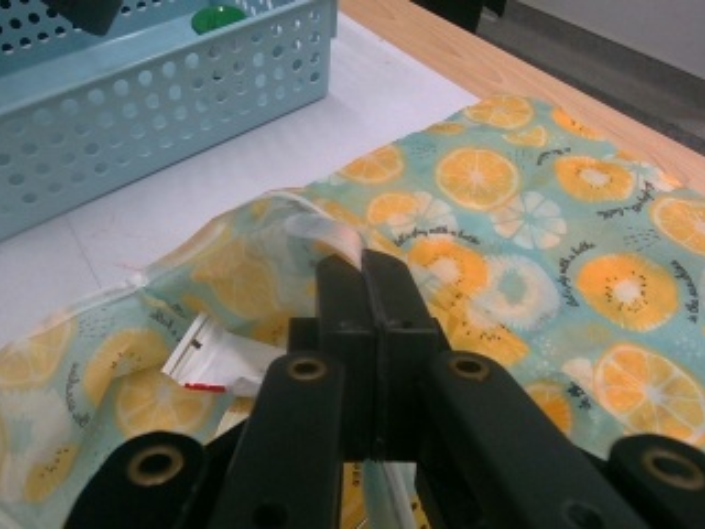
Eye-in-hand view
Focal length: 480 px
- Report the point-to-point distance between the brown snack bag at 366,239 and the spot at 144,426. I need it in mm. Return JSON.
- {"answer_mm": null}
